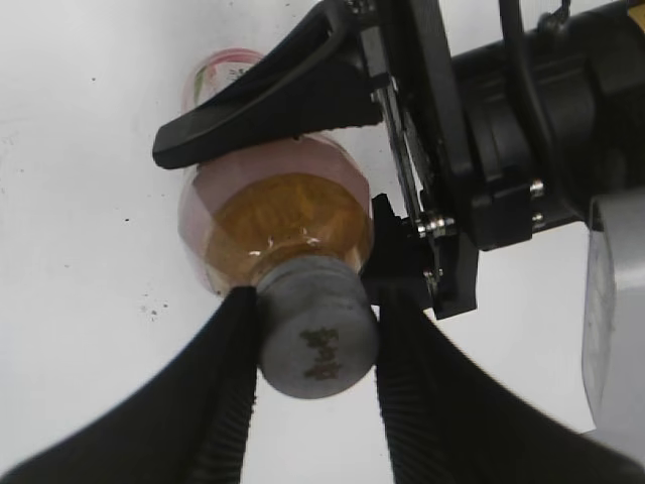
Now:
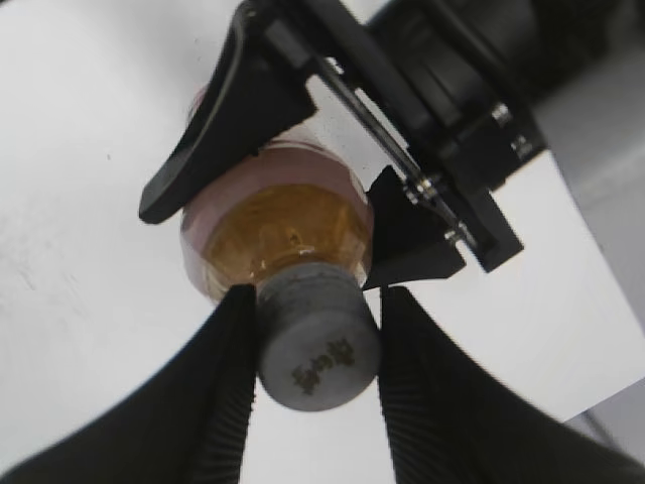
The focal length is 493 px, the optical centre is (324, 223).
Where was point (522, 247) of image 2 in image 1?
[475, 307]
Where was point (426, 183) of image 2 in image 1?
[440, 222]
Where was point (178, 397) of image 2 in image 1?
on the gripper
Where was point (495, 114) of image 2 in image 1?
[531, 186]
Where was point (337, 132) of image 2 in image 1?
hidden
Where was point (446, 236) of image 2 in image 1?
[425, 274]
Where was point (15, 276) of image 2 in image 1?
out of view
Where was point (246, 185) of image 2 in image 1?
[288, 161]
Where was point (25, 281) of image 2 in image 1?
out of view
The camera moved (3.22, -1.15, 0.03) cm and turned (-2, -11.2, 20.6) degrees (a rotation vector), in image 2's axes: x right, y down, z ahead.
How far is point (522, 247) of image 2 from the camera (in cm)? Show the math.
Same point in image 1: (475, 307)
Lens distortion: small
With the camera's turn undone = (475, 307) rotated by (2, 11.2, -20.6) degrees = (605, 215)
Disparity in x = 605 - 522 = 83 px
Pixels from centre = 605 - 324 = 281 px
Depth = (focal length * move right - pixels from centre * move ahead) / disparity = (493 * 3.22 - 281 * 0.03) / 83 = (1587.46 - 8.43) / 83 = 1579.03 / 83 = 19.0 cm
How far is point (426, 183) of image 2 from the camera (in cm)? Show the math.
Same point in image 1: (440, 222)
Lens distortion: small
With the camera's turn undone = (440, 222) rotated by (2, 11.2, -20.6) degrees = (535, 143)
Disparity in x = 535 - 426 = 109 px
Pixels from centre = 535 - 324 = 211 px
Depth = (focal length * move right - pixels from centre * move ahead) / disparity = (493 * 3.22 - 211 * 0.03) / 109 = (1587.46 - 6.33) / 109 = 1581.13 / 109 = 14.5 cm
